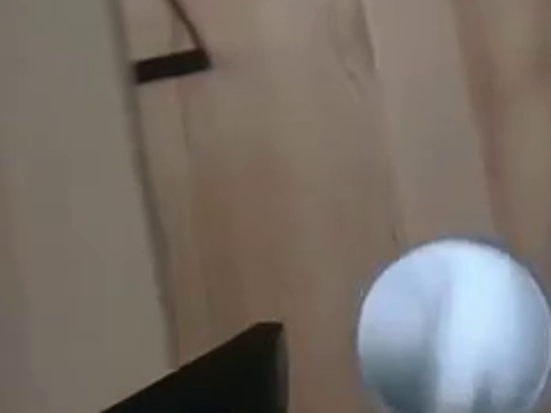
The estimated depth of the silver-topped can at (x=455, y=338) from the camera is 23 cm.
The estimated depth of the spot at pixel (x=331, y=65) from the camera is 36 cm.
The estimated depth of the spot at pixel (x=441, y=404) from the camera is 22 cm.
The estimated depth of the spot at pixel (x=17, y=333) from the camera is 19 cm.
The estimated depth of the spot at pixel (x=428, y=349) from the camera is 23 cm.
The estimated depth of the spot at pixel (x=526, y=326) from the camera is 23 cm.
